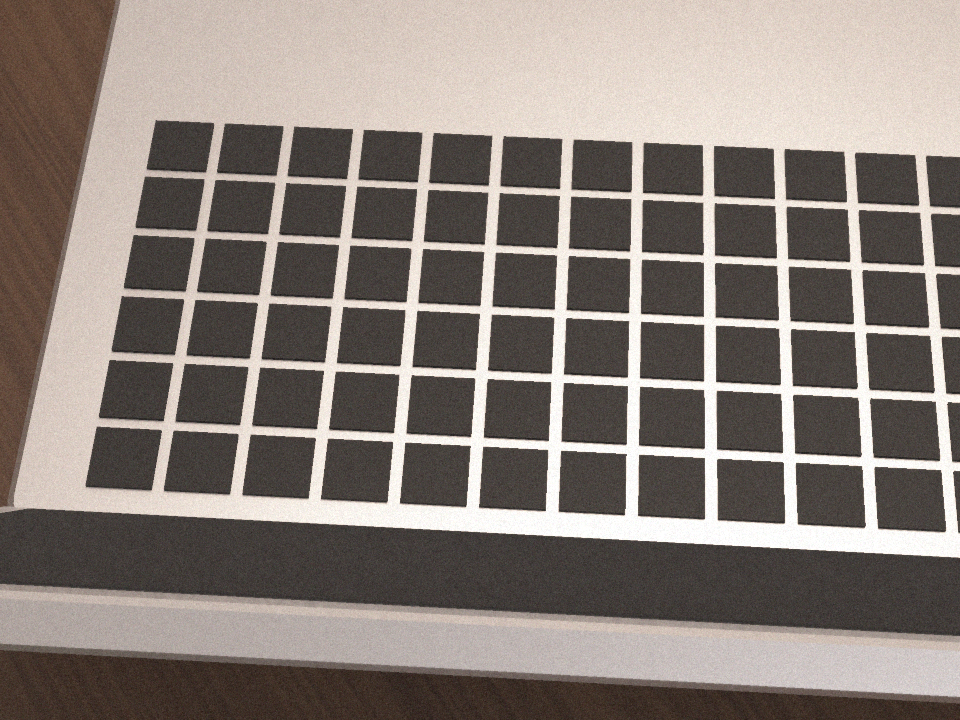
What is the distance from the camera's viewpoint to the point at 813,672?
23.2 centimetres

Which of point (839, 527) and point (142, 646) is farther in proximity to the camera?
point (839, 527)

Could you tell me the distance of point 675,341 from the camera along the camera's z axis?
1.454 ft

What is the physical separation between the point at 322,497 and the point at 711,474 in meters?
0.094

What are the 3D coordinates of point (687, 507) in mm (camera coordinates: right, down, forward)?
(50, 35, 420)

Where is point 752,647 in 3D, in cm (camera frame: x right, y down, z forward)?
(3.6, 3.8, 23.2)

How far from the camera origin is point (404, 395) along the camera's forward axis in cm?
43.7

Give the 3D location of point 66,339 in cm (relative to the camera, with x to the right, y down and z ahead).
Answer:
(-10.5, -0.5, 44.5)

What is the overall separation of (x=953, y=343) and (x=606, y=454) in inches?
3.70

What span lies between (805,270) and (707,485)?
0.068 metres

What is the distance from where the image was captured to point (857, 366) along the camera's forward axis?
440 millimetres

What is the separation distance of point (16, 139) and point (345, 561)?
235 mm

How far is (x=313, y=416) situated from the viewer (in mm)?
432

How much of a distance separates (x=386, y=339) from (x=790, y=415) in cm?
10.2

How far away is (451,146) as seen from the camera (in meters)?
0.474

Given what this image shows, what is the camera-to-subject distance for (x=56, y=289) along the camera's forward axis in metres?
0.454

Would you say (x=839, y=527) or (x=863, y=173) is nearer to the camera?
(x=839, y=527)

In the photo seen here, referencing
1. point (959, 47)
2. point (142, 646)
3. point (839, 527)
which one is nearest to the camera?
point (142, 646)

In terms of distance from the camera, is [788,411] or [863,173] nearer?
[788,411]

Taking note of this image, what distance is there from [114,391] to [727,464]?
0.152 meters

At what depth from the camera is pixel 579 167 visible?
47.1cm

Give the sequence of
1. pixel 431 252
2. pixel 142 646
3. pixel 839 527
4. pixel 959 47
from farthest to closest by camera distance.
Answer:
1. pixel 959 47
2. pixel 431 252
3. pixel 839 527
4. pixel 142 646

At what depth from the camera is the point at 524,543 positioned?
1.237 ft
